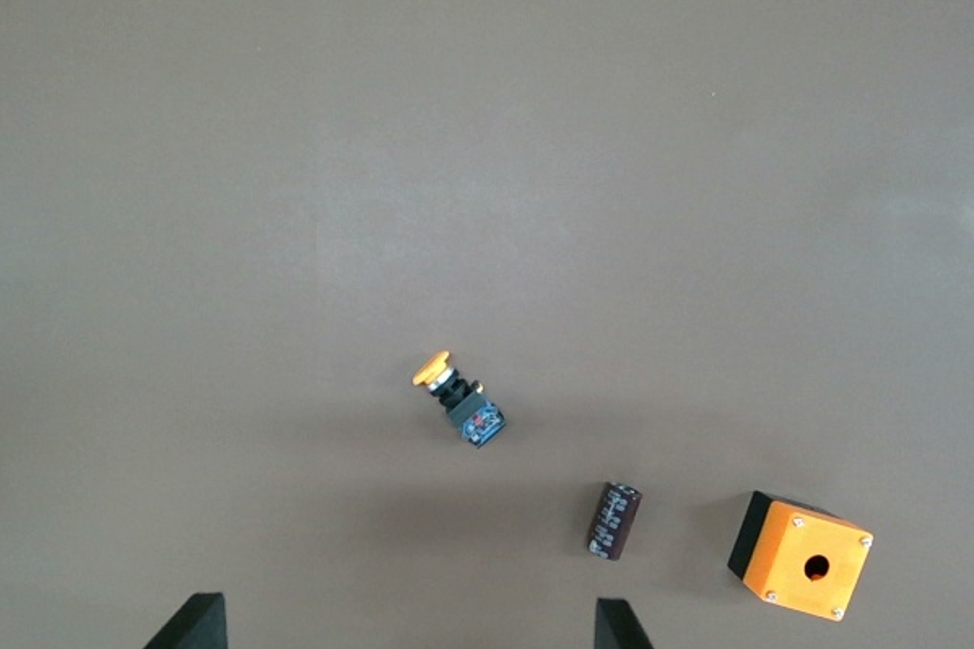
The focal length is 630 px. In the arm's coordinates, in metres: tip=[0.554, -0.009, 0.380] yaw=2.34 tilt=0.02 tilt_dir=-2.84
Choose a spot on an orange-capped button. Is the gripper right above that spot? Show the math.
Orange-capped button: at (457, 400)
Spot straight below the gripper: (436, 412)
Offset right in the image ≈ 0.018 m
Offset up in the image ≈ 0.013 m
Image right, in the arm's axes = (cos(yaw), sin(yaw)) = (cos(2.34), sin(2.34)) = (-0.696, 0.718)
Image up, in the arm's axes = (-sin(yaw), cos(yaw)) = (-0.718, -0.696)
Move = offset right × image right + offset up × image up = 0.018 × (-0.696, 0.718) + 0.013 × (-0.718, -0.696) = (-0.022, 0.004) m
New position = tip + move = (0.554, -0.009) + (-0.022, 0.004) = (0.532, -0.005) m
Distance to move = √((-0.022)² + 0.004²) = 0.022 m
Lined up (within 0.02 m)? 0.022 ≥ 0.02, so no
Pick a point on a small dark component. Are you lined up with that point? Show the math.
Small dark component: at (613, 522)
Spot straight below the gripper: (436, 412)
Offset right in the image ≈ 0.149 m
Offset up in the image ≈ -0.093 m
Image right, in the arm's axes = (cos(yaw), sin(yaw)) = (cos(2.34), sin(2.34)) = (-0.696, 0.718)
Image up, in the arm's axes = (-sin(yaw), cos(yaw)) = (-0.718, -0.696)
Move = offset right × image right + offset up × image up = 0.149 × (-0.696, 0.718) + (-0.093) × (-0.718, -0.696) = (-0.037, 0.172) m
New position = tip + move = (0.554, -0.009) + (-0.037, 0.172) = (0.517, 0.163) m
Distance to move = √((-0.037)² + 0.172²) = 0.176 m
Lined up (within 0.02 m)? 0.176 ≥ 0.02, so no
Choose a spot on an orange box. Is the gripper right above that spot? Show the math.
Orange box: at (799, 557)
Spot straight below the gripper: (436, 412)
Offset right in the image ≈ 0.289 m
Offset up in the image ≈ -0.113 m
Image right, in the arm's axes = (cos(yaw), sin(yaw)) = (cos(2.34), sin(2.34)) = (-0.696, 0.718)
Image up, in the arm's axes = (-sin(yaw), cos(yaw)) = (-0.718, -0.696)
Move = offset right × image right + offset up × image up = 0.289 × (-0.696, 0.718) + (-0.113) × (-0.718, -0.696) = (-0.120, 0.286) m
New position = tip + move = (0.554, -0.009) + (-0.120, 0.286) = (0.434, 0.277) m
Distance to move = √((-0.120)² + 0.286²) = 0.310 m
Lined up (within 0.02 m)? 0.310 ≥ 0.02, so no
